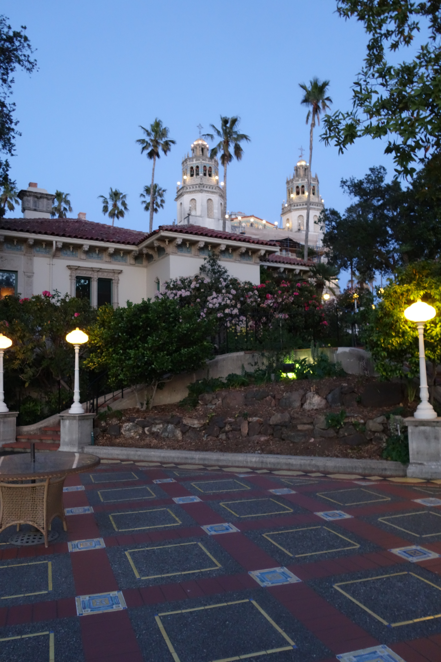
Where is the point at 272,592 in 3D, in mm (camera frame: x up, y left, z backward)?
(-2077, -415, -3867)

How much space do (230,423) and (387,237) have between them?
62.6 ft

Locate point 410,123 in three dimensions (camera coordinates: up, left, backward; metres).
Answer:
(3.42, -3.12, -7.99)

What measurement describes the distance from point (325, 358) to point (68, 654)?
31.0 ft

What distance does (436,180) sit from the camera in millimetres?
9680

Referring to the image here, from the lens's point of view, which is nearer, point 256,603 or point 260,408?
point 256,603

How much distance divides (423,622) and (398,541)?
5.38 feet

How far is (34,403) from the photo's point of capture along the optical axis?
14.4 m

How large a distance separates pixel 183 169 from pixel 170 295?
60.1 meters

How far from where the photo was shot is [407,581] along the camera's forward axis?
404 centimetres

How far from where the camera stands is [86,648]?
3.11m

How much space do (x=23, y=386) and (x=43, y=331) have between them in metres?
2.28

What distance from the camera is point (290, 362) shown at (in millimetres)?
12391

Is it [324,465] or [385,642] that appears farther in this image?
[324,465]

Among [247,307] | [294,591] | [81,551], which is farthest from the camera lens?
[247,307]

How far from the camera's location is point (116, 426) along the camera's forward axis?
11727 millimetres

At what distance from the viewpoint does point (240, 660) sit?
2969 mm

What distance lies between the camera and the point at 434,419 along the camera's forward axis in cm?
767

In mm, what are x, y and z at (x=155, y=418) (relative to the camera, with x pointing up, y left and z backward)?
(-2117, 1566, -11766)

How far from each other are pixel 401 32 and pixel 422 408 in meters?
7.22

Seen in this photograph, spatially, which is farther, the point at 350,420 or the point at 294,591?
the point at 350,420

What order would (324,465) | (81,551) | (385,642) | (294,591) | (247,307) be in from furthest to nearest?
(247,307)
(324,465)
(81,551)
(294,591)
(385,642)

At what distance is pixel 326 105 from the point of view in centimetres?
3403
